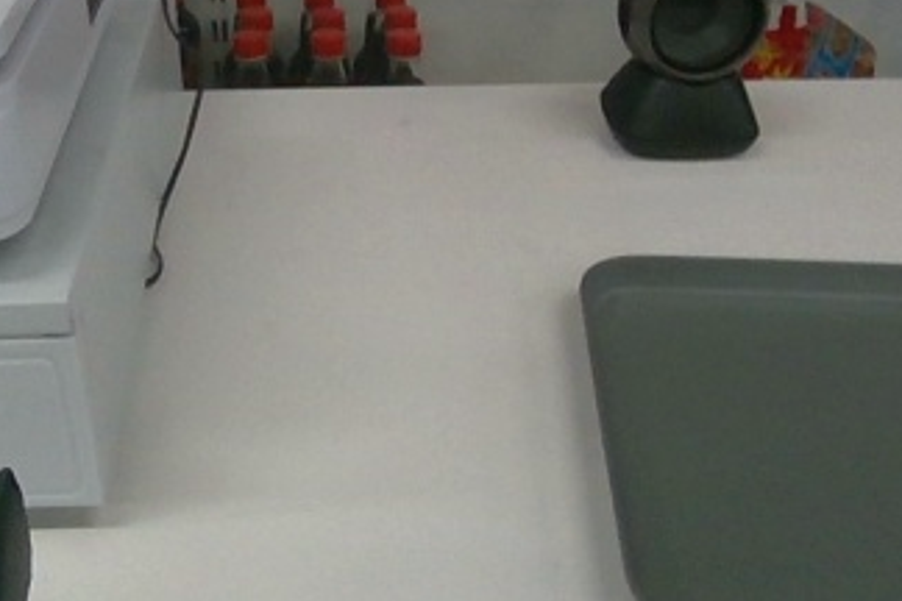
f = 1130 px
- Q: how far are the fingertips from the bare checkout seen at [371, 399] in m? No need to be exact.
= 0.40
